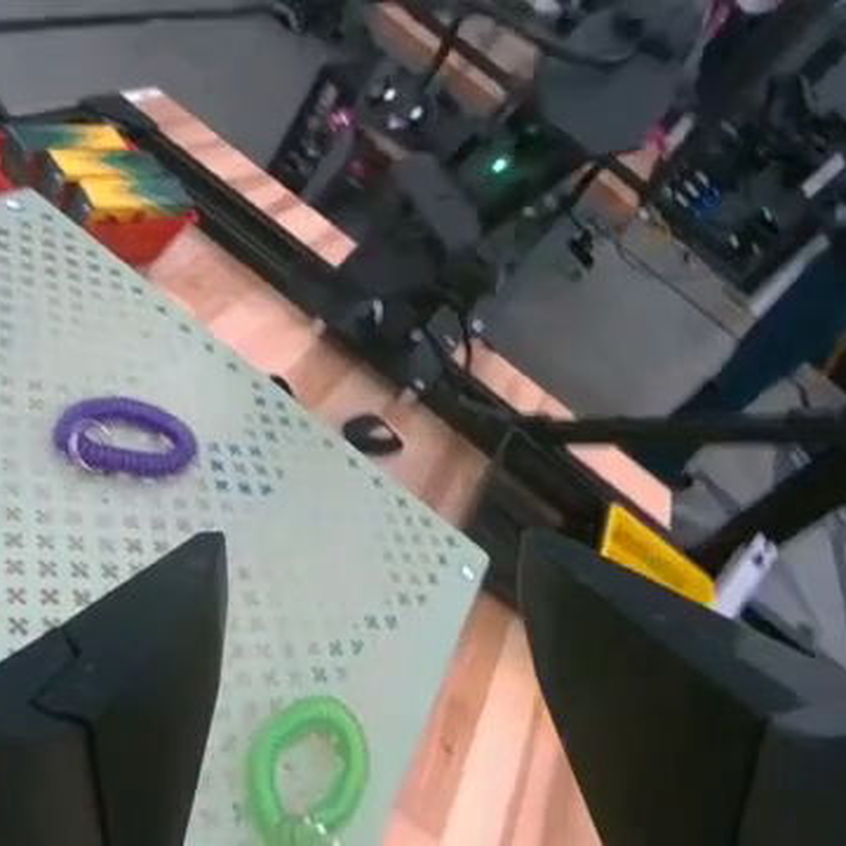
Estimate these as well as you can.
The horizontal direction the yellow bin at pixel 633,544 must move in the image to reach the purple coil is left.
Pushing the purple coil to the yellow bin at pixel 633,544 moves it, in depth from the camera, farther
